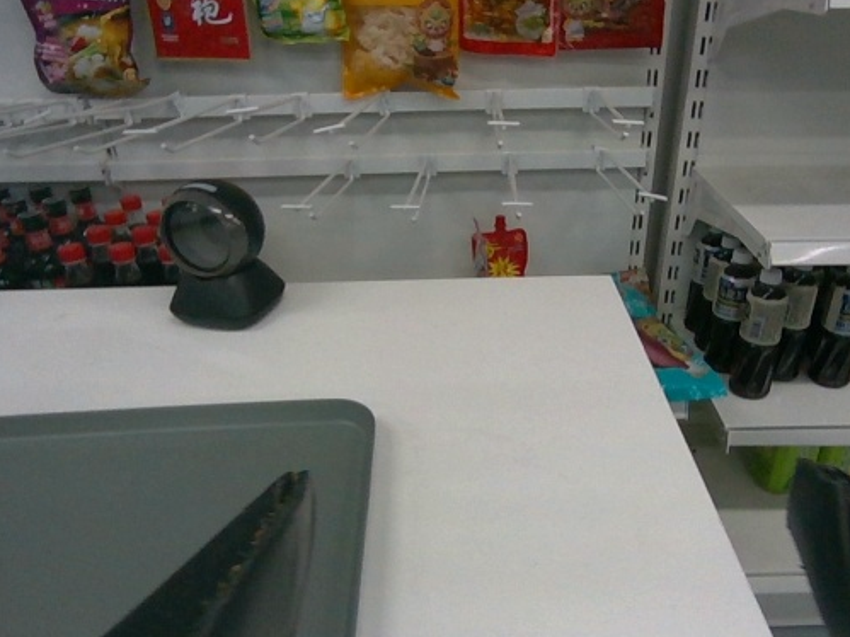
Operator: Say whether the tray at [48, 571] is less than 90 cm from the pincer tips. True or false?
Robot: True
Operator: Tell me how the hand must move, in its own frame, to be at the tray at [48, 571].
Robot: 26.9 cm to the left, 25.3 cm down, 19.7 cm forward
